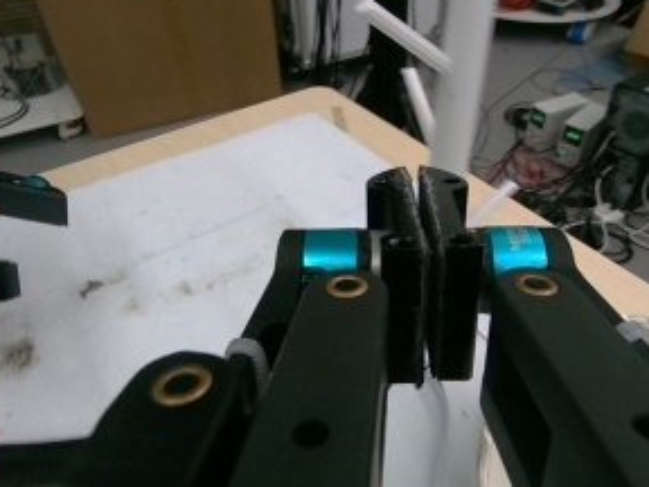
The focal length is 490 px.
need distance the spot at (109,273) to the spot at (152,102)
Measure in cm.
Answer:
161.0 cm
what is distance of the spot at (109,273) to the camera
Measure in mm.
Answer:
396 mm
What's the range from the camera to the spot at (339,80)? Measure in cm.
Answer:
201.9 cm
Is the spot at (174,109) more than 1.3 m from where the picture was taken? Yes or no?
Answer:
yes
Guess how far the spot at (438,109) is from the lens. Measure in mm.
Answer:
220 mm
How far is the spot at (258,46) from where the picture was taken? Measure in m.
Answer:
1.855 m
